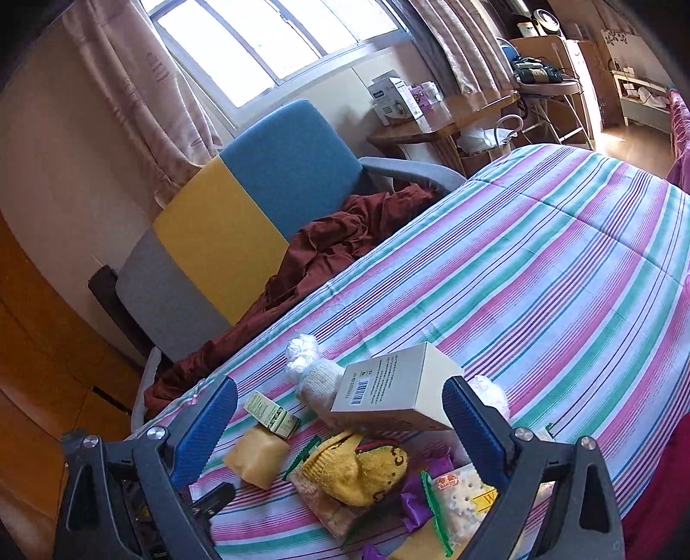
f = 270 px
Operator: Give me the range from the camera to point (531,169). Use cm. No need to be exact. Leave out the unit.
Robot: 34
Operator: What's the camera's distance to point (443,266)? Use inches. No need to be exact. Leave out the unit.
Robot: 13
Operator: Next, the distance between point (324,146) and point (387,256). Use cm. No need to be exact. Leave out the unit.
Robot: 64
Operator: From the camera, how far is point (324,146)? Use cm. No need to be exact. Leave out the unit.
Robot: 81
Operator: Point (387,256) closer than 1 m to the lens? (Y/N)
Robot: Y.
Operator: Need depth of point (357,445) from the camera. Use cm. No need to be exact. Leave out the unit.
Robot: 19
